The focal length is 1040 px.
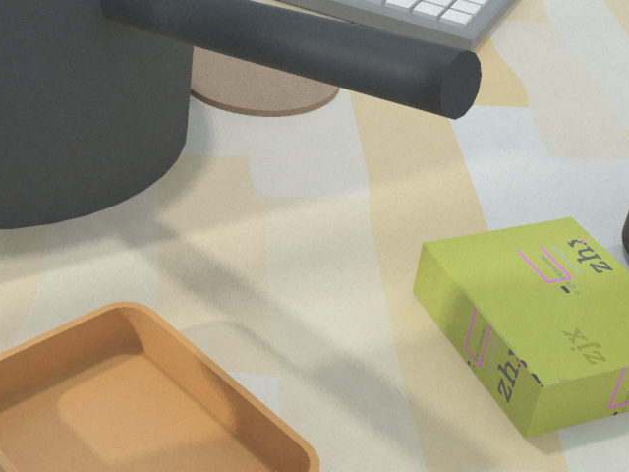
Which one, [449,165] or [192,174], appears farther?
[449,165]

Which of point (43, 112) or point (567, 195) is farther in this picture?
point (567, 195)

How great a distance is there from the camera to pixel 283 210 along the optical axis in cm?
49.8

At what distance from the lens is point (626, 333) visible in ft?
1.333

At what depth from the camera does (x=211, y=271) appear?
1.489 ft

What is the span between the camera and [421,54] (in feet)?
1.063

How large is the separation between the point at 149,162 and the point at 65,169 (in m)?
0.050

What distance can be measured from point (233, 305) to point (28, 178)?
0.348 feet

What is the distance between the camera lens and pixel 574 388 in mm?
386

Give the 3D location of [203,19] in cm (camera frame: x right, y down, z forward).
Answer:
(-4.1, -8.0, 38.1)

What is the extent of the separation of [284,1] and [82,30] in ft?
0.967

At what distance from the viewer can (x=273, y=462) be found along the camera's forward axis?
1.189 ft

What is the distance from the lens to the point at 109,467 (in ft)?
1.164

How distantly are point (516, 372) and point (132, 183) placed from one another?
20.3 centimetres

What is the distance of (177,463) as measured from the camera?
36.0 cm

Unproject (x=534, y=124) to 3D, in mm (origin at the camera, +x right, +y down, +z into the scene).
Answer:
(125, -64, 597)

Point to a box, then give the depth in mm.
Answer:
(554,324), 406 mm
